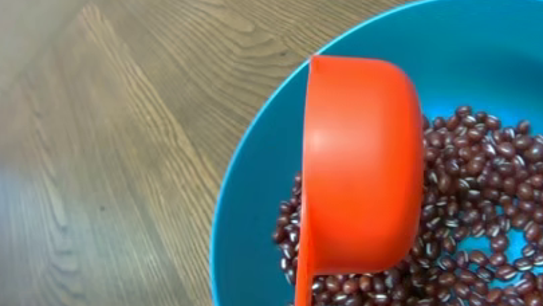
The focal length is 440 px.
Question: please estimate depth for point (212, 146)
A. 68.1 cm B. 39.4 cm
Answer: B. 39.4 cm

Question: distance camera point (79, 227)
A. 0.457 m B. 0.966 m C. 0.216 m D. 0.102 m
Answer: A. 0.457 m

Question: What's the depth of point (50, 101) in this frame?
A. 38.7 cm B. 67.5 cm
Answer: B. 67.5 cm

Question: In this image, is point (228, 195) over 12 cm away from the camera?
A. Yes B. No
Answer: A. Yes

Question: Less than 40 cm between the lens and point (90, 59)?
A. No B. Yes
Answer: A. No

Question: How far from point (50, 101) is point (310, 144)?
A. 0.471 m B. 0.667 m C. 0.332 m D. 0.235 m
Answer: B. 0.667 m

